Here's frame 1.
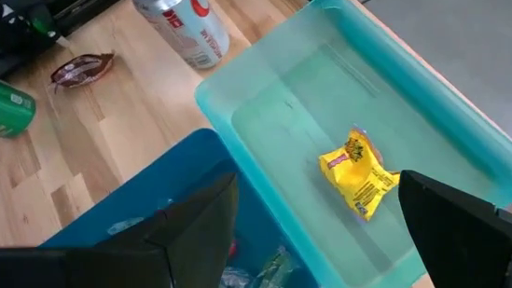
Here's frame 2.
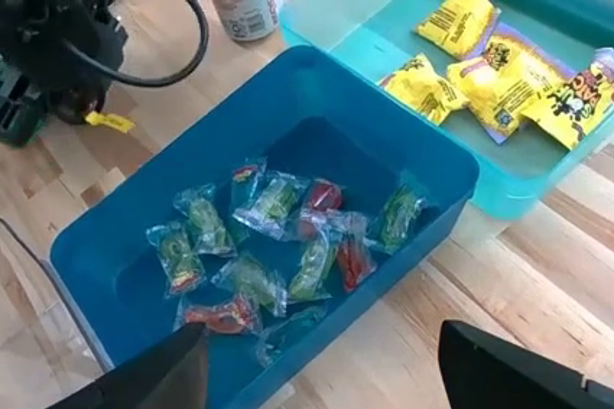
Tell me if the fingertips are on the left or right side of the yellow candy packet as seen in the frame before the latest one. Left
